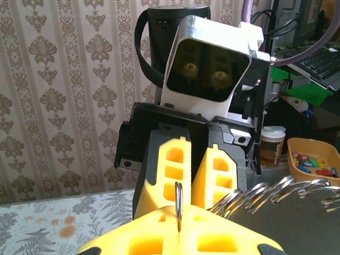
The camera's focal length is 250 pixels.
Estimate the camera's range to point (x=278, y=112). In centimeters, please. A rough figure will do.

121

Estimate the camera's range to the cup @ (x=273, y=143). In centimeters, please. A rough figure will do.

86

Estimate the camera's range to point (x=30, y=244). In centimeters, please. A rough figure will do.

62

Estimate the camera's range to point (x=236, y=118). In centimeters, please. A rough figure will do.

20

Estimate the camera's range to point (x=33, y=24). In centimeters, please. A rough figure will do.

61

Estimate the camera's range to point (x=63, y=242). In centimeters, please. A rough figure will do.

63

